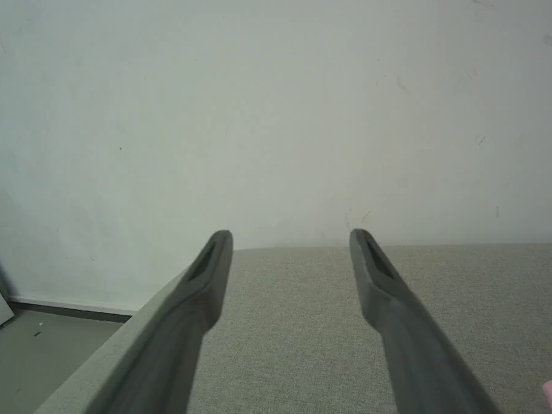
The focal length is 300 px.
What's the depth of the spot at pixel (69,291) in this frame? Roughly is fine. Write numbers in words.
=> one hundred ten centimetres
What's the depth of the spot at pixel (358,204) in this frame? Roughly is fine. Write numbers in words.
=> fifty-seven centimetres
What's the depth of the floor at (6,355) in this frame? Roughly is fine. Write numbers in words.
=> one hundred five centimetres
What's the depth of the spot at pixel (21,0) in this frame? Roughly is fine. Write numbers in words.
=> sixty-two centimetres
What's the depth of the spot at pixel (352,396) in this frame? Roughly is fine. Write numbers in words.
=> twenty-three centimetres
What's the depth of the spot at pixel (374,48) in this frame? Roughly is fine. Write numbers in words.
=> forty-four centimetres
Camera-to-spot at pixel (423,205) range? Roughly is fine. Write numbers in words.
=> fifty-three centimetres
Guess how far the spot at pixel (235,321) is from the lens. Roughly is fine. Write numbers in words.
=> thirty-six centimetres
